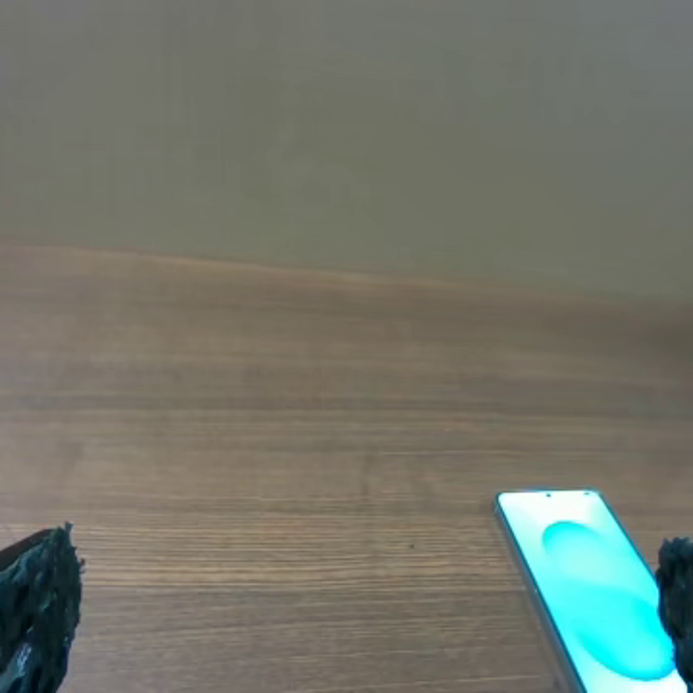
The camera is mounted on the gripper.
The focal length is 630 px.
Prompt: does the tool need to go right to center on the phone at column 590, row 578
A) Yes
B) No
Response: A

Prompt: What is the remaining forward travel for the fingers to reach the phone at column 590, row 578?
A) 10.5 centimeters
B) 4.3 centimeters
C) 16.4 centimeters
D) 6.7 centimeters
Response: C

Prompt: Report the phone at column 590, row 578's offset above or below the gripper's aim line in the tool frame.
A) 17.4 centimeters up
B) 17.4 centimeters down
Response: B

